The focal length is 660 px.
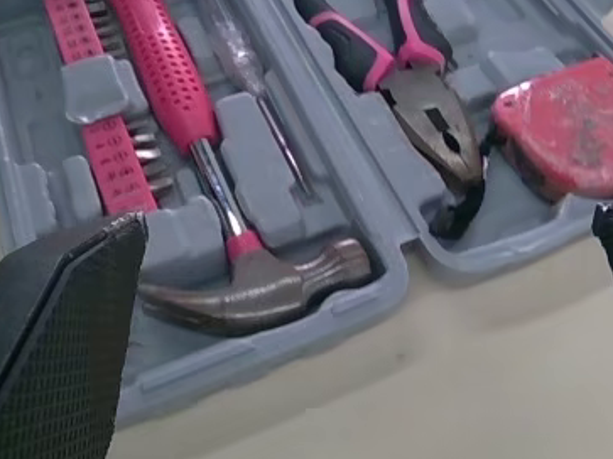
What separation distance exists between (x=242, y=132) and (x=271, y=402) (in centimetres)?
9.8

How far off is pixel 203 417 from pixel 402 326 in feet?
0.237

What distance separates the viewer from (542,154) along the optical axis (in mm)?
240

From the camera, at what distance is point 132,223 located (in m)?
0.100

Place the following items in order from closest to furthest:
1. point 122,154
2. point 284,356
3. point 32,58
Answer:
point 284,356 < point 122,154 < point 32,58

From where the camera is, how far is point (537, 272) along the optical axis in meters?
0.243

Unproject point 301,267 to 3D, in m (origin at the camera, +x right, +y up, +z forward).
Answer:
(-0.002, -0.012, 0.222)

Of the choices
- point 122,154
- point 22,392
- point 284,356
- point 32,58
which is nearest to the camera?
point 22,392

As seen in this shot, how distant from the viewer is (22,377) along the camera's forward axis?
64 mm

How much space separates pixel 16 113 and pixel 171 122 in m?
0.063

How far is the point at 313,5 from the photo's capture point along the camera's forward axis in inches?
11.18

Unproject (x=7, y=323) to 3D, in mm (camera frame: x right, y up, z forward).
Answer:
(-30, -9, 67)

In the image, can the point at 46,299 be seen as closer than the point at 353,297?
Yes

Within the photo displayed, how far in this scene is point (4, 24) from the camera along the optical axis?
0.282m

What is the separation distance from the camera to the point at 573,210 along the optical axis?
23.3 cm

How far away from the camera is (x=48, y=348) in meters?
0.069

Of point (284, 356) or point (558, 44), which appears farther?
point (558, 44)

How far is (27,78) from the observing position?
266 millimetres

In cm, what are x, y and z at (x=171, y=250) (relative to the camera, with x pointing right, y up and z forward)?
(-4.5, -0.7, 22.2)

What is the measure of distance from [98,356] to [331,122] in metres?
0.179

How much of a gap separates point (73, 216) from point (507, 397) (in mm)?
158

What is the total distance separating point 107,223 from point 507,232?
18.0 centimetres

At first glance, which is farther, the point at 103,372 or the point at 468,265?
the point at 468,265
